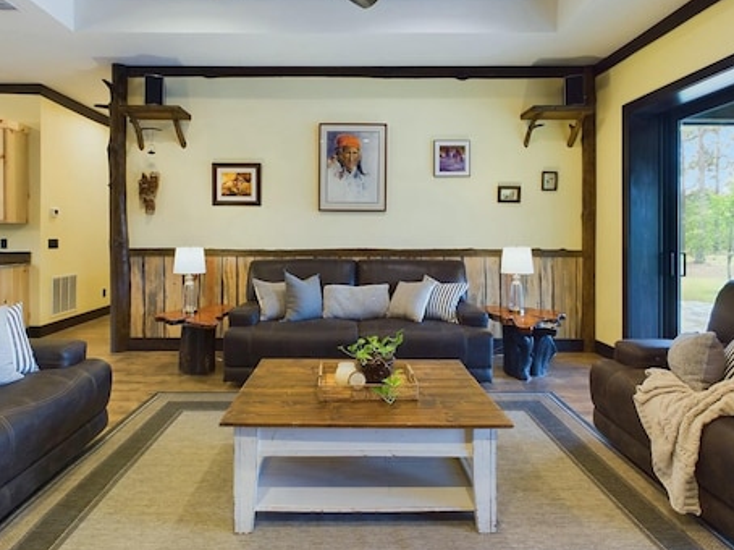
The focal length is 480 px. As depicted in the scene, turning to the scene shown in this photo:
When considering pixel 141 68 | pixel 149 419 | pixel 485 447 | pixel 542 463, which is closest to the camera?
pixel 485 447

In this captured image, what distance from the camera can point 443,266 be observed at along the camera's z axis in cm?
465

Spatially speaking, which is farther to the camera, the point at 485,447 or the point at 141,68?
the point at 141,68

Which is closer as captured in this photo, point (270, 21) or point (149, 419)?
point (149, 419)

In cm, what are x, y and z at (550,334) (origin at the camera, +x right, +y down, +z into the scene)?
(157, 50, 423)

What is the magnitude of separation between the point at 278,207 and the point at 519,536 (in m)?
3.79

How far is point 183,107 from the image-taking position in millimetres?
4874

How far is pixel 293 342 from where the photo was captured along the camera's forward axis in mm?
3783

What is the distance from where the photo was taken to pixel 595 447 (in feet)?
9.44

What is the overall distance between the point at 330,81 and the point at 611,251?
3311 millimetres

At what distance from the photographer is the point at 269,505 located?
200 centimetres

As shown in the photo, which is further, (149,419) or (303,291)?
(303,291)

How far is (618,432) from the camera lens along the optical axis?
273cm

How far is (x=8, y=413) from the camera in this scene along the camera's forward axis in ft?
6.56

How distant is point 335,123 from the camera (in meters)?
4.90

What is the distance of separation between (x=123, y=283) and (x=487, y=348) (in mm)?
3606

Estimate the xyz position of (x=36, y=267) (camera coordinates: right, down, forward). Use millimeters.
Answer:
(-3964, -97, 5585)

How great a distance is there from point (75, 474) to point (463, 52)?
442cm

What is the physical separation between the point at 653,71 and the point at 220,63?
3998 millimetres

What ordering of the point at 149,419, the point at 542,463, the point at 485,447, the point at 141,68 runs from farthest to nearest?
1. the point at 141,68
2. the point at 149,419
3. the point at 542,463
4. the point at 485,447

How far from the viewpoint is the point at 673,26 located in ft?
12.3

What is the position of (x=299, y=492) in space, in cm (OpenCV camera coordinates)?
(-29, 93, 210)

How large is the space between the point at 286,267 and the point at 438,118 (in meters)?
2.22
